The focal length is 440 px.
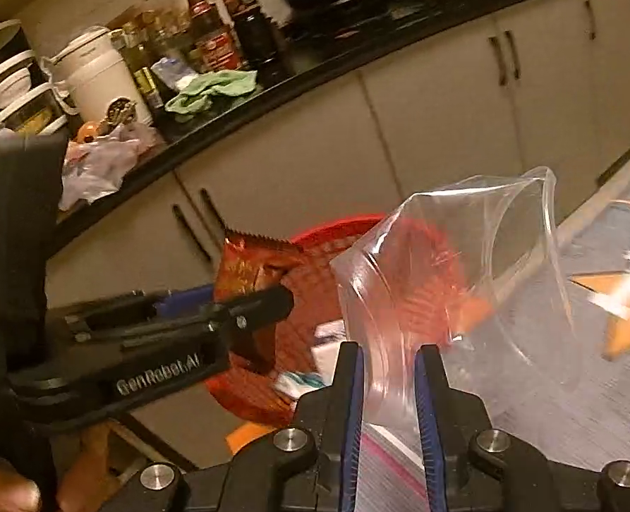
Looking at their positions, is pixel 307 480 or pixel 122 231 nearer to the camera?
pixel 307 480

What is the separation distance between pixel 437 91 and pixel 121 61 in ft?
2.32

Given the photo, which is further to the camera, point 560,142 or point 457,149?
point 560,142

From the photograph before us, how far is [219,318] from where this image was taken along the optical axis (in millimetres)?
180

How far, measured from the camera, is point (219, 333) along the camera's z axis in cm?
15.7

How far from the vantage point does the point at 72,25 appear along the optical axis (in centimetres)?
92.4

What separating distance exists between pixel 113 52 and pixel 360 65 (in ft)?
1.79

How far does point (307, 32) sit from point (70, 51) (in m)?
0.60

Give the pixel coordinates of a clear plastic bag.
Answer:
(483,277)

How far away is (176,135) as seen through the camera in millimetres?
725

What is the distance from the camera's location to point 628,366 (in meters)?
0.18

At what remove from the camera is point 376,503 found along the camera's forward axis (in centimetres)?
18.7

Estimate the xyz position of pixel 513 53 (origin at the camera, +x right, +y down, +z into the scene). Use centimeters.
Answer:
(47.5, -50.6, 90.3)

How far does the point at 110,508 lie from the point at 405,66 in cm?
89.3

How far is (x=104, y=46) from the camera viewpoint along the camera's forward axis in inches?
31.16

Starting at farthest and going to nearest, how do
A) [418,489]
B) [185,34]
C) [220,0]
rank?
[185,34]
[220,0]
[418,489]

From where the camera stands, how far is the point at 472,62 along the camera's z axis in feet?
2.85

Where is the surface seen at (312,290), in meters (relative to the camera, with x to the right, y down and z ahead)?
(-0.003, 0.033, 0.415)
